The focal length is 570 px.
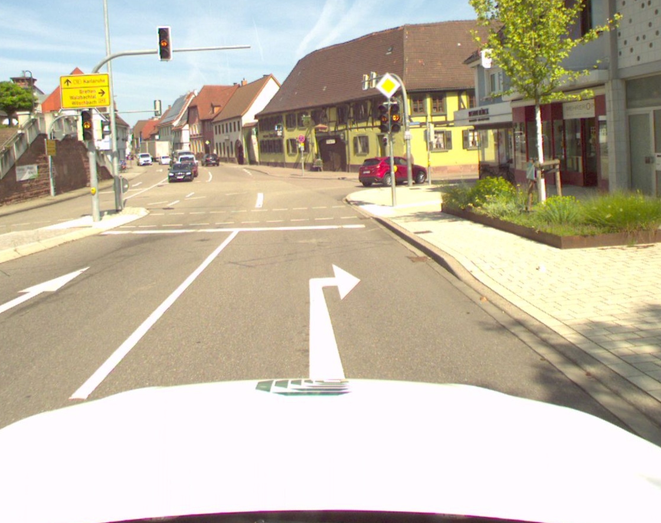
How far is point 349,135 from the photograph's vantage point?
48966mm

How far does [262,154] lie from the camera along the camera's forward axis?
217 ft

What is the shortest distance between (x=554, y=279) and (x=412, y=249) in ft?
10.9

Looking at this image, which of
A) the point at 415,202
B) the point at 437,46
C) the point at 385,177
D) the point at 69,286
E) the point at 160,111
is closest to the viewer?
the point at 69,286

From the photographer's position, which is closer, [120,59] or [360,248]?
[360,248]

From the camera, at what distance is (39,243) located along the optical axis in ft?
36.7

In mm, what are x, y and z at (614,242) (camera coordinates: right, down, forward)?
(4093, -314, 8702)

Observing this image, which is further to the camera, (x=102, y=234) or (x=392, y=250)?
(x=102, y=234)

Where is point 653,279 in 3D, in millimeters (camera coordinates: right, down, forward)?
(3482, 157, 6614)

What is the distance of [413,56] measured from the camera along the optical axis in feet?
146

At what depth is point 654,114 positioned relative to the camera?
42.0ft

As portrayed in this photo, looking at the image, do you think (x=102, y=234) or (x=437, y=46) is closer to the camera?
(x=102, y=234)

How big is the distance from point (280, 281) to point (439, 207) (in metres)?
8.77

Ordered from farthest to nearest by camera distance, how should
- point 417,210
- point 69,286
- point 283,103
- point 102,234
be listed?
point 283,103 → point 417,210 → point 102,234 → point 69,286

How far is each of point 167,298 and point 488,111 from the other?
2201 cm

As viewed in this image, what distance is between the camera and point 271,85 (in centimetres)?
7204

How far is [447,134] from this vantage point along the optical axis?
4404cm

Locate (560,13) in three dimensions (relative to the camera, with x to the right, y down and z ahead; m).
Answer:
(3.97, -4.23, 9.62)

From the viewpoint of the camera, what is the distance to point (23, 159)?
3122cm

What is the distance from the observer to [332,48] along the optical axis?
55.3m

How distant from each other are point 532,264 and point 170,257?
19.0 feet

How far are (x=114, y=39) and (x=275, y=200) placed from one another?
31.2 ft

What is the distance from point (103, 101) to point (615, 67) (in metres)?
14.0
